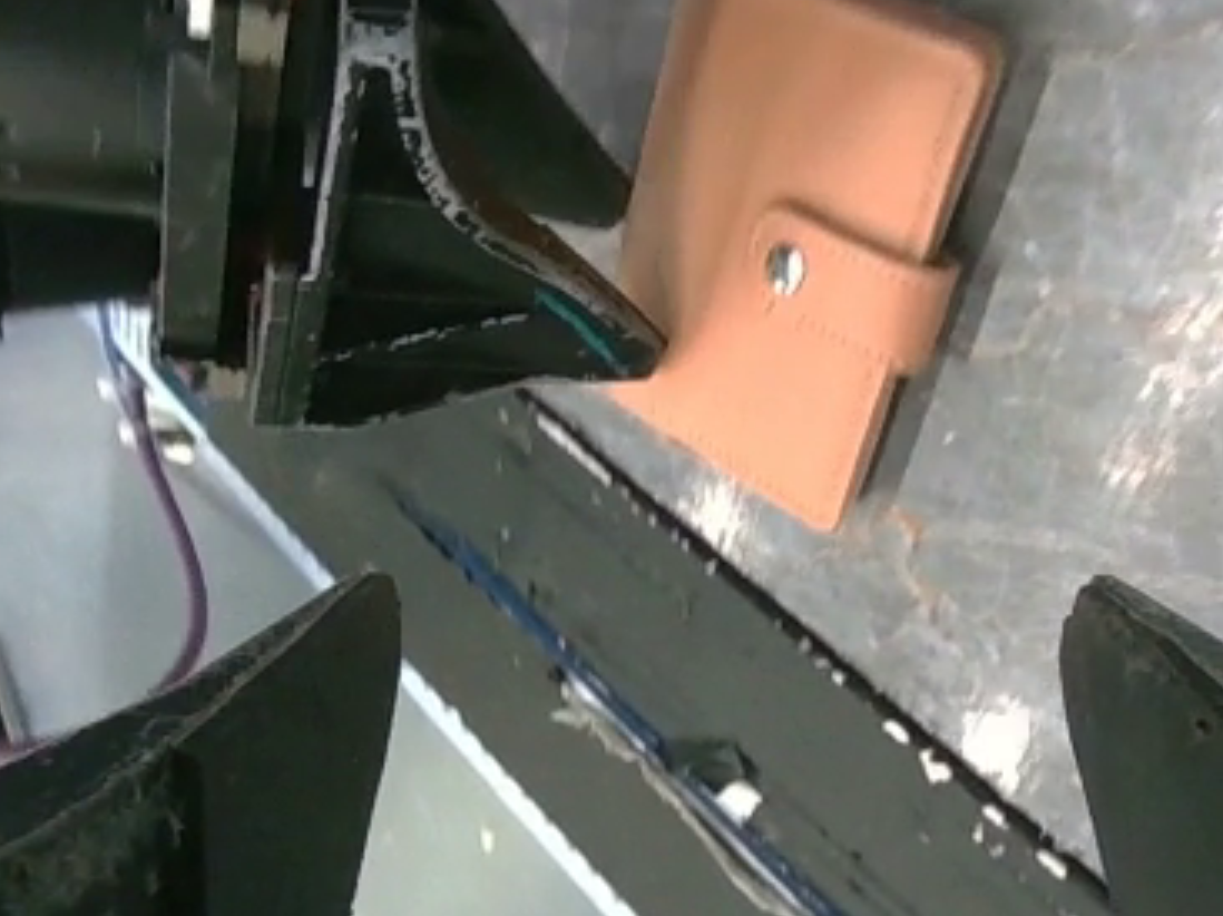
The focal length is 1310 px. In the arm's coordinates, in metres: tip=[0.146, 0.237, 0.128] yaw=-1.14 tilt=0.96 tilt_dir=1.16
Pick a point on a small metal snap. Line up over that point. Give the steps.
Small metal snap: at (790, 272)
Where the gripper would land: (1185, 433)
Gap right in the image ≈ -0.075 m
Gap up in the image ≈ 0.026 m
Image right, in the arm's axes = (cos(yaw), sin(yaw)) = (cos(-1.14), sin(-1.14)) = (0.418, -0.909)
Image up, in the arm's axes = (-sin(yaw), cos(yaw)) = (0.909, 0.418)
Move = gap right × image right + gap up × image up = -0.075 × (0.418, -0.909) + 0.026 × (0.909, 0.418) = (-0.008, 0.079) m
Target = tip + move = (0.146, 0.237) + (-0.008, 0.079) = (0.138, 0.316) m
Length of the move = √((-0.008)² + 0.079²) = 0.079 m
Lined up before moving (within 0.02 m)? 0.079 ≥ 0.02, so no
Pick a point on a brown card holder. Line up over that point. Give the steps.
Brown card holder: at (820, 115)
Where the gripper would land: (1185, 433)
Gap right in the image ≈ -0.070 m
Gap up in the image ≈ 0.056 m
Image right, in the arm's axes = (cos(yaw), sin(yaw)) = (cos(-1.14), sin(-1.14)) = (0.418, -0.909)
Image up, in the arm's axes = (-sin(yaw), cos(yaw)) = (0.909, 0.418)
Move = gap right × image right + gap up × image up = -0.070 × (0.418, -0.909) + 0.056 × (0.909, 0.418) = (0.022, 0.087) m
Target = tip + move = (0.146, 0.237) + (0.022, 0.087) = (0.168, 0.324) m
Length of the move = √(0.022² + 0.087²) = 0.090 m
Lined up before moving (within 0.02 m)? 0.090 ≥ 0.02, so no
